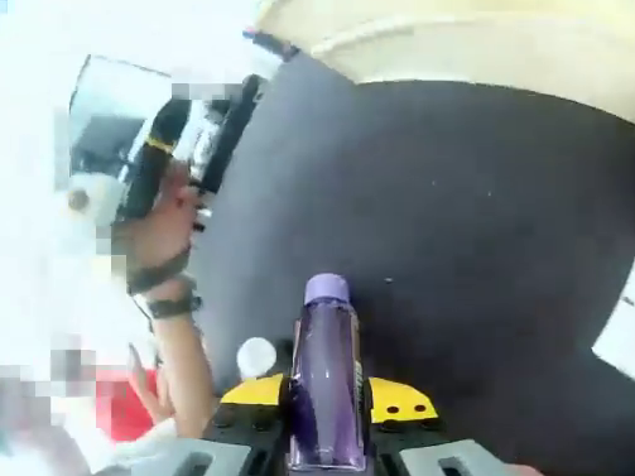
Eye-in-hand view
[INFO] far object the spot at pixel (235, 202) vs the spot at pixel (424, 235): The spot at pixel (235, 202).
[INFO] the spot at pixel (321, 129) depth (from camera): 265 millimeters.
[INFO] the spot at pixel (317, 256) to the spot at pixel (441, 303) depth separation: 94 millimeters.
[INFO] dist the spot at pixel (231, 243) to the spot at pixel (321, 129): 245 millimeters.
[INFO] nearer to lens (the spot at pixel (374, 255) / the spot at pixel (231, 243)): The spot at pixel (374, 255).
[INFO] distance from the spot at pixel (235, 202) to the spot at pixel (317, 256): 315 millimeters.
